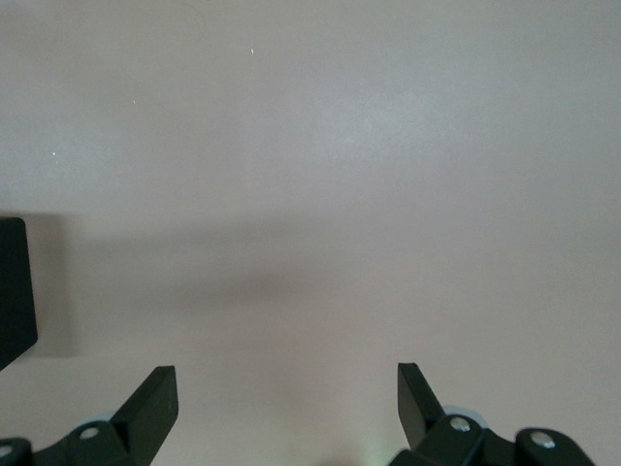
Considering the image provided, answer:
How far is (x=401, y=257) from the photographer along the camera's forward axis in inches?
24.37

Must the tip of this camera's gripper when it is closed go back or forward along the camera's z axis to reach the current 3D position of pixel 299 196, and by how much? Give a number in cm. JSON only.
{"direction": "forward", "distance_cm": 44.0}

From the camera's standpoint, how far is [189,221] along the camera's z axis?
0.614 meters

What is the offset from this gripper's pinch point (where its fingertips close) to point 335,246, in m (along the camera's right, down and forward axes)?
(0.047, -0.041, 0.454)

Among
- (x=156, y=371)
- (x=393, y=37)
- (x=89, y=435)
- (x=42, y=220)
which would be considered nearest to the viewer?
(x=89, y=435)

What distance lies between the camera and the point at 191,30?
56.2 centimetres

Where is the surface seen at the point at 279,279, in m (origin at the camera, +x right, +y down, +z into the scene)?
(-0.055, 0.074, 0.629)

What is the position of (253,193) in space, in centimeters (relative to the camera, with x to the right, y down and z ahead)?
(-9.5, -6.6, 60.4)

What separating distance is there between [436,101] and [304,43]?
0.220m

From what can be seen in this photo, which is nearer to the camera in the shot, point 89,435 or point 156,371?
point 89,435

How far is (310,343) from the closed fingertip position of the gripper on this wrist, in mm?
501

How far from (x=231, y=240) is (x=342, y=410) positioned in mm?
362

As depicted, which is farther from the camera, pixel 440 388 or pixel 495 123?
pixel 440 388

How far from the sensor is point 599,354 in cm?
64.3

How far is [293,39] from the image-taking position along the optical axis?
1.845 feet

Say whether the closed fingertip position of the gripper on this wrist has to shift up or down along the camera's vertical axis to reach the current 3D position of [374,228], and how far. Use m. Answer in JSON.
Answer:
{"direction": "up", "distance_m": 0.069}

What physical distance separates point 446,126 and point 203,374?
0.583 m

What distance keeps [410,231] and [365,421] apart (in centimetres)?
35.5

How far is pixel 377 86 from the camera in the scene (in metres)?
0.572

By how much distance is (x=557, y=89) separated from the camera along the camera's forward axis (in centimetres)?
56.9

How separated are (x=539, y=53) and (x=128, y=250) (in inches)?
28.30

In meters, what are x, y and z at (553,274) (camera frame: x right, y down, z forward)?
(0.400, 0.066, 0.620)

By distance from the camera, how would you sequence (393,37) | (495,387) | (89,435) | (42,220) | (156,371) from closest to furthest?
(89,435) → (156,371) → (393,37) → (42,220) → (495,387)

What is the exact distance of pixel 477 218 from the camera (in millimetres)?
606

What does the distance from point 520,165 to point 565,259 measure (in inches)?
6.95

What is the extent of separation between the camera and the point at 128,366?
2.173 ft
